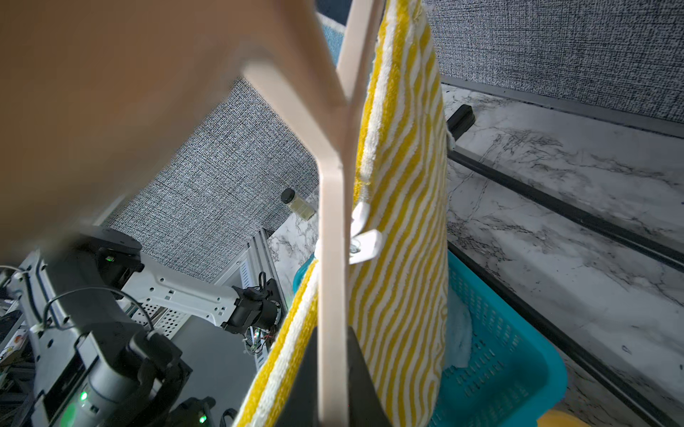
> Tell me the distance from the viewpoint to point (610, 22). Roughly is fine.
36 cm
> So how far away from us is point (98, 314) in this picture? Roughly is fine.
24 cm
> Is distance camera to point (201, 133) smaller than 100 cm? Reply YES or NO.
YES
